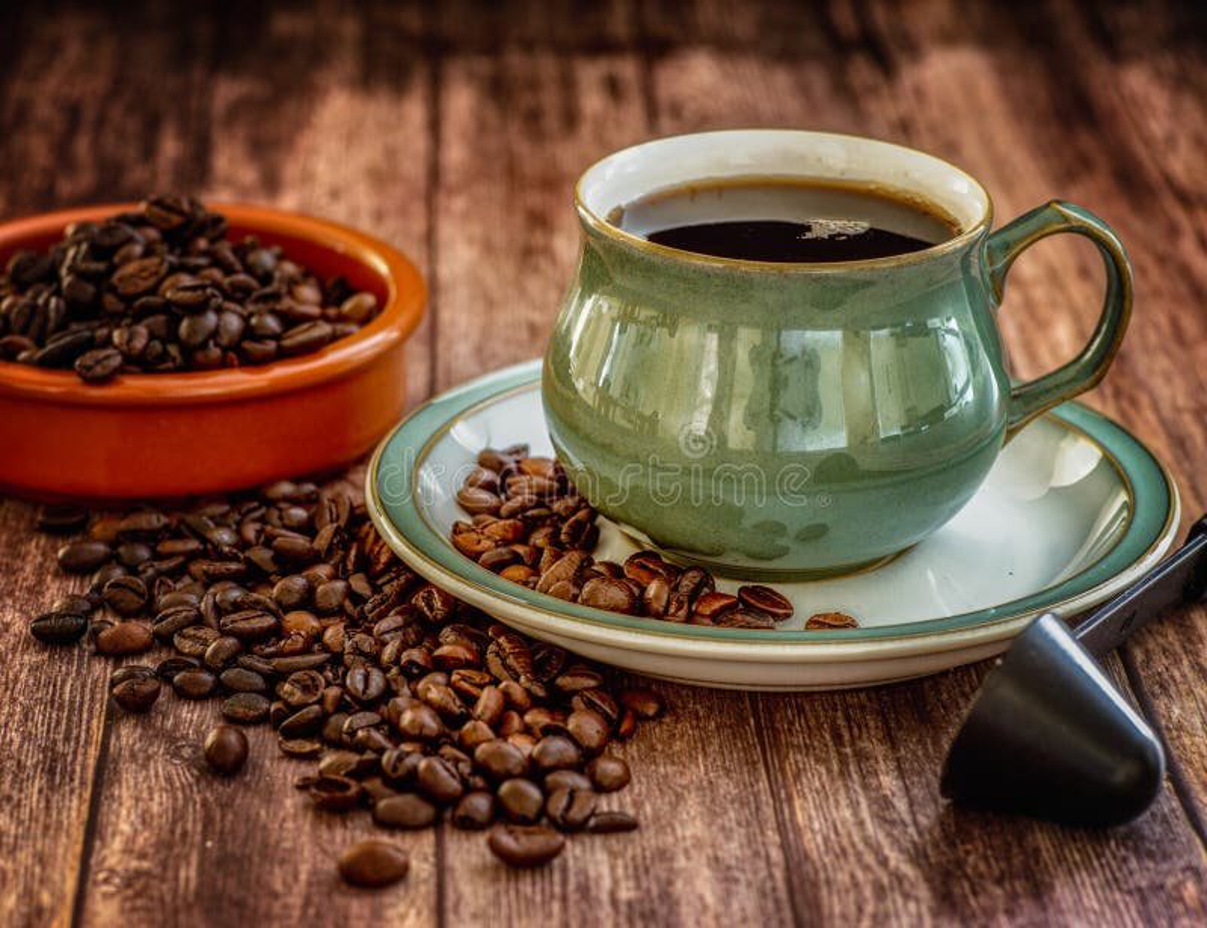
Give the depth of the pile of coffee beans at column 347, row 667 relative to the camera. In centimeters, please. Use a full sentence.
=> The depth of the pile of coffee beans at column 347, row 667 is 43.4 cm.
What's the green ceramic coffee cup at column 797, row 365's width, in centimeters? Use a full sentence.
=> The green ceramic coffee cup at column 797, row 365 is roughly 10.8 cm across.
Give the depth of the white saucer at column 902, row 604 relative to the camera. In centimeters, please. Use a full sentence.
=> The white saucer at column 902, row 604 appears at a camera distance of 44.3 cm.
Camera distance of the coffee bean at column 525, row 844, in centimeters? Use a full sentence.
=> The coffee bean at column 525, row 844 is at a depth of 39.3 cm.
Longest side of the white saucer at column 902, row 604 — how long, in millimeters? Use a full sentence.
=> From one end to the other, the white saucer at column 902, row 604 is roughly 149 mm.
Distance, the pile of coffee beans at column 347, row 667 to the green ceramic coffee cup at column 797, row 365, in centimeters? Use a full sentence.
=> The distance separating the pile of coffee beans at column 347, row 667 and the green ceramic coffee cup at column 797, row 365 is roughly 10.0 cm.
